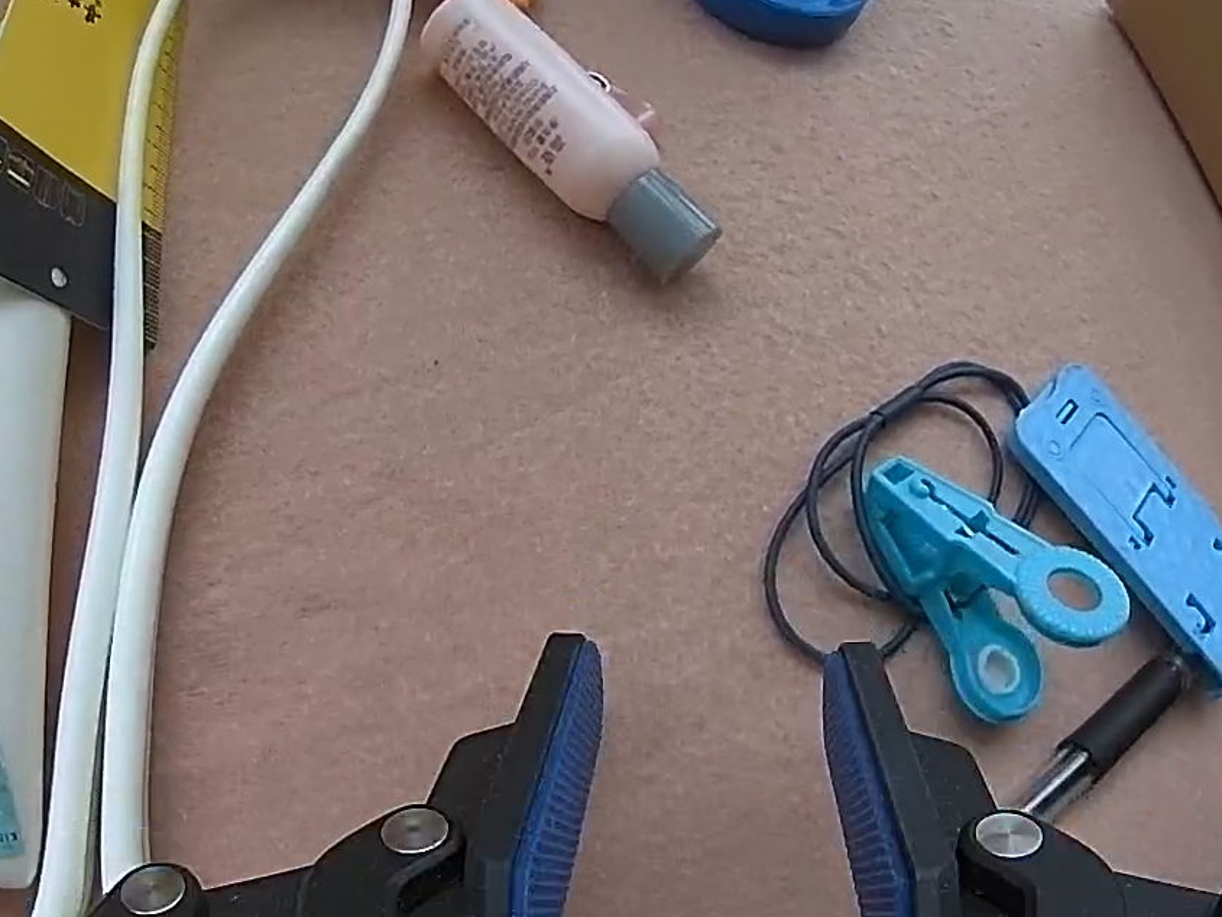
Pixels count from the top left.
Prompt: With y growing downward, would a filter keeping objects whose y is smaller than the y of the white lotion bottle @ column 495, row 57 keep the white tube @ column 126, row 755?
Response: no

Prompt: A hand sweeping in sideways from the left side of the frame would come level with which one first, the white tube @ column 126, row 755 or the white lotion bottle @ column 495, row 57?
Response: the white tube

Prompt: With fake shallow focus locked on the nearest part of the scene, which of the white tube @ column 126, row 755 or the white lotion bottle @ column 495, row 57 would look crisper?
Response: the white tube

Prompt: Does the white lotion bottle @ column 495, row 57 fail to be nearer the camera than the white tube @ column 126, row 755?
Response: yes

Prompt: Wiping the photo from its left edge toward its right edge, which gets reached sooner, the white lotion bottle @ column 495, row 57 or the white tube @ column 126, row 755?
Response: the white tube

